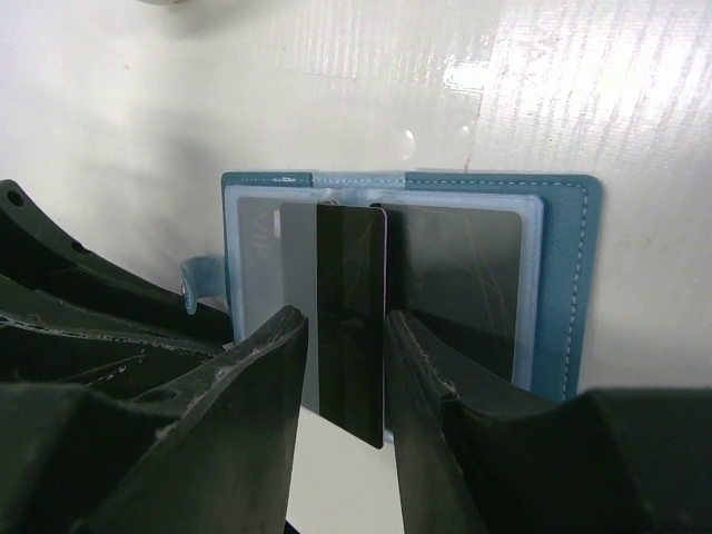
So how far away from us is the point at (243, 486) in this picture?
Approx. 7.1cm
Depth of the point at (39, 373) from the viewer?
Approx. 16.8cm
How far is it from the point at (39, 373) over to the point at (330, 358)?
Approx. 11.5cm
How far into the scene is the point at (571, 51), counting from the camera?
Approx. 11.2cm
Which object has the greater depth, the point at (539, 213) or the point at (330, 358)?
The point at (330, 358)
please estimate depth for the point at (217, 50)
Approx. 18.9cm
How far away from the viewer does the point at (309, 419) sit?
Approx. 19.7cm
